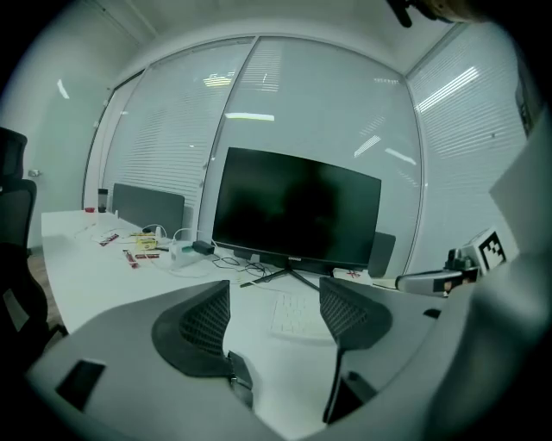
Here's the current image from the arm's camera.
Is the surface at (234,201) located more distant from the camera compared to the surface at (330,285)?
Answer:
yep
Work out how far the surface at (375,196) is from the camera's viewpoint. Give it in millimeters. Roughly is fine.
Answer:
Somewhere near 439mm.
Distance of the surface at (246,189) relative to the surface at (234,201) in millimeters? Roughly is fine.
Answer:
About 61mm.
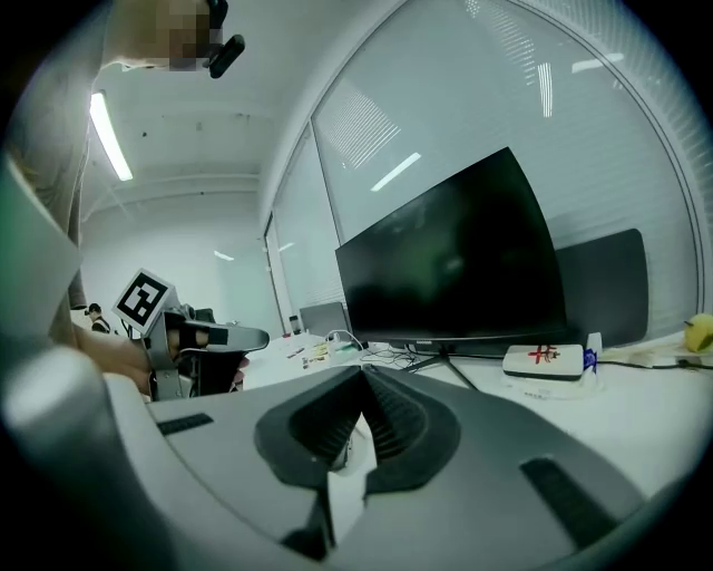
Is the surface at (254,306) located more distant from the camera compared to the surface at (453,379)?
Answer:
yep
Work out how far the surface at (394,363) is from the camera's viewpoint. Give it in millimeters. Roughly is fine.
Answer:
Somewhere near 553mm.
Distance of the surface at (394,363) relative to the surface at (291,291) in millimeters? Roughly is fine.
Answer:
About 1506mm.
